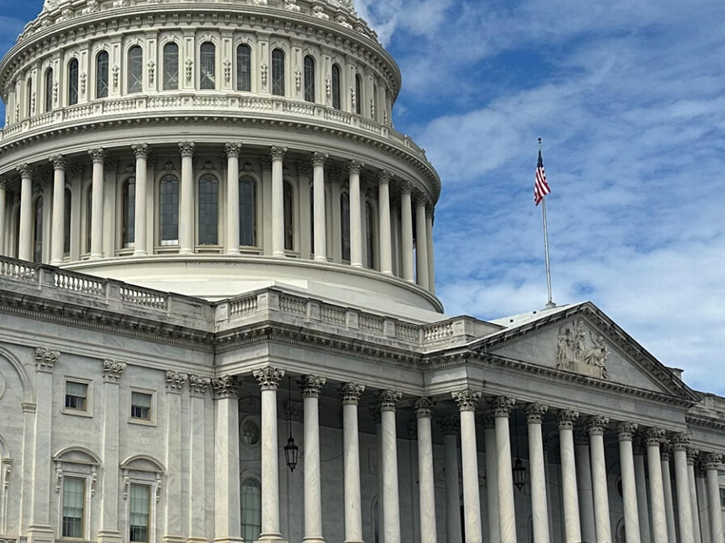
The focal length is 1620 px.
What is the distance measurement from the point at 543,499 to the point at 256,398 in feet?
46.5

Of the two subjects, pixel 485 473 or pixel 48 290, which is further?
pixel 485 473

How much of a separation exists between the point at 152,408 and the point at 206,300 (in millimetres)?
6197

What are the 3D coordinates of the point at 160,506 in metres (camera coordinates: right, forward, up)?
(-8.11, 65.07, -9.43)

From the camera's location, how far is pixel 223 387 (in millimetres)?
67995

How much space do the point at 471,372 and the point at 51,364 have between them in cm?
1946

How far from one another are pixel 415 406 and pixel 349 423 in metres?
5.28

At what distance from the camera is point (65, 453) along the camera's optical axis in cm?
6192

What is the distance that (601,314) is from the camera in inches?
3119

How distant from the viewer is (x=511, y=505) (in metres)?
71.8

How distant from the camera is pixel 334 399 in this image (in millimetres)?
72740

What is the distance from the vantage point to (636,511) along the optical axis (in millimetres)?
79308

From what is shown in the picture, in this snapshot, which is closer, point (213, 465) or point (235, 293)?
point (213, 465)

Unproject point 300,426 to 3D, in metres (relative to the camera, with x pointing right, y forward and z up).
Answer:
(-2.73, 71.34, -6.80)

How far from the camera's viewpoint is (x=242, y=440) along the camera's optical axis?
69.6m

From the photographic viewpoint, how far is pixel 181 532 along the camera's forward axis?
6540 centimetres

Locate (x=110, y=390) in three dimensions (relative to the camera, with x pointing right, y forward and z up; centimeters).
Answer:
(-1002, 6417, -474)

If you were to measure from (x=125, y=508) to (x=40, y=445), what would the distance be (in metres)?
4.72

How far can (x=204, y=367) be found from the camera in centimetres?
6799

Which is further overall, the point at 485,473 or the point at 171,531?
the point at 485,473

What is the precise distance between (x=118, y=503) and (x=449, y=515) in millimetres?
19562
